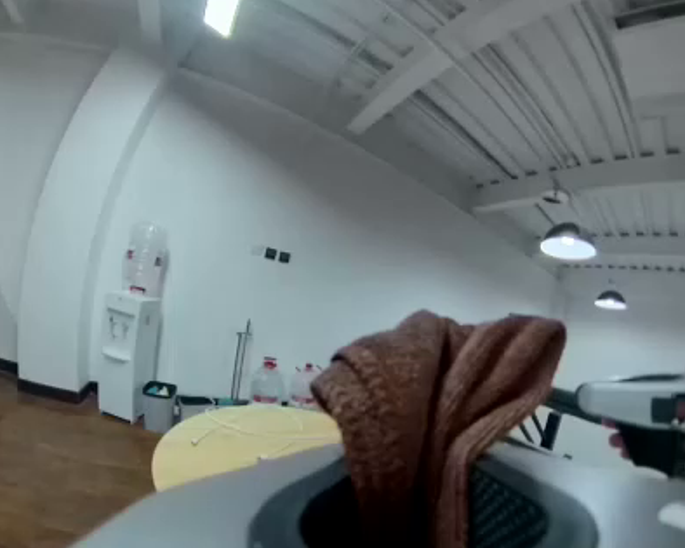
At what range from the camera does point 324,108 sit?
7.797 ft

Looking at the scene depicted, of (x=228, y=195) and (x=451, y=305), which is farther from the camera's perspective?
(x=451, y=305)

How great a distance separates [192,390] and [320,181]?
2.073 metres

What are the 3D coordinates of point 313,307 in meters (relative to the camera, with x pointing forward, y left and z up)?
(2.394, 0.261, -0.292)

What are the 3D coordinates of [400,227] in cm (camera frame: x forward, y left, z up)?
(279.8, -61.1, 51.8)

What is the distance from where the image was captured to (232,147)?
2.141 m

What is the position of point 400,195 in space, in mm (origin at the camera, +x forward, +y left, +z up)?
(2813, -606, 868)

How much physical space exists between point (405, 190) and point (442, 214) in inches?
22.55

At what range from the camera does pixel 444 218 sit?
3026 millimetres

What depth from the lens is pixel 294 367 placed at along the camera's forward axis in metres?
2.288

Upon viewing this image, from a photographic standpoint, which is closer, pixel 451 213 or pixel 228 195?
pixel 228 195

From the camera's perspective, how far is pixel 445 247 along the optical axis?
3.032 metres

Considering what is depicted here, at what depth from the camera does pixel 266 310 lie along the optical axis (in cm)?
223.3

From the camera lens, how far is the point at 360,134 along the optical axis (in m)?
2.551

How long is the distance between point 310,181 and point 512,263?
10.591ft

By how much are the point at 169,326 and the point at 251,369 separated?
723 mm

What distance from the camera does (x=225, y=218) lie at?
6.971ft

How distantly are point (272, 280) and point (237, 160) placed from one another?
3.371 ft

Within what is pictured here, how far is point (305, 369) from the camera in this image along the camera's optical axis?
7.554 feet

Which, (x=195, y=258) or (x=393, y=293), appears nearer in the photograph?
(x=195, y=258)

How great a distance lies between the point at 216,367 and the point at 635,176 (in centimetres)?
384.4
